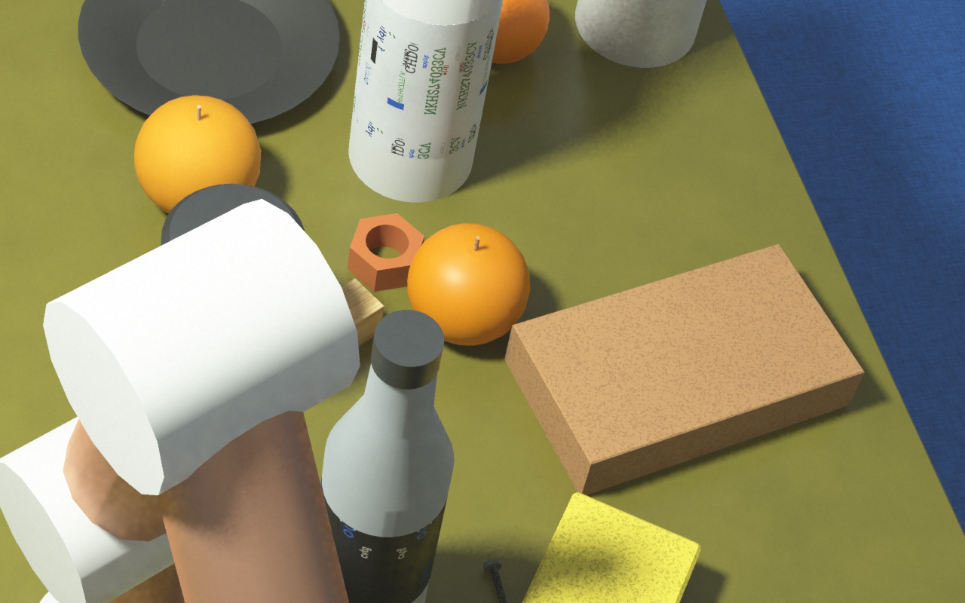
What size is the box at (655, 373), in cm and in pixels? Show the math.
Actual span ~ 17.8 cm
Opposite edges: (535, 415), (826, 315)
Span in pixels = sqrt((826 - 535)**2 + (415 - 315)**2) = 308 px
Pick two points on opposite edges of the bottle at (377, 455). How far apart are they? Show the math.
Actual span ~ 5.9 cm
Opposite edges: (325, 449), (453, 465)
Span in pixels = sqrt((453 - 325)**2 + (465 - 449)**2) = 129 px
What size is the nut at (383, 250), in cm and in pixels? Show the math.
Actual span ~ 4.7 cm
Opposite edges: (370, 287), (397, 214)
Span in pixels = sqrt((397 - 370)**2 + (287 - 214)**2) = 78 px
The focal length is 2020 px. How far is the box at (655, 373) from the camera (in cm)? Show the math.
Distance = focal length * actual span / span in pixels = 2020 * 17.8 / 308 = 116.7 cm
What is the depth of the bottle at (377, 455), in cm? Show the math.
Distance = focal length * actual span / span in pixels = 2020 * 5.9 / 129 = 92.4 cm
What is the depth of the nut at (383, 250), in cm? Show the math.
Distance = focal length * actual span / span in pixels = 2020 * 4.7 / 78 = 121.7 cm
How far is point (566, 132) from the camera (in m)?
1.25
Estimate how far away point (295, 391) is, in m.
0.69
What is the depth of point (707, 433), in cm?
110.0
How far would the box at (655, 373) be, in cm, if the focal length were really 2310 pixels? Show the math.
Distance = focal length * actual span / span in pixels = 2310 * 17.8 / 308 = 133.5 cm
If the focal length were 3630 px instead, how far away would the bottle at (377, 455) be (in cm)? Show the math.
Distance = focal length * actual span / span in pixels = 3630 * 5.9 / 129 = 166.0 cm
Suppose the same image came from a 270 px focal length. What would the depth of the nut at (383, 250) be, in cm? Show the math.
Distance = focal length * actual span / span in pixels = 270 * 4.7 / 78 = 16.3 cm
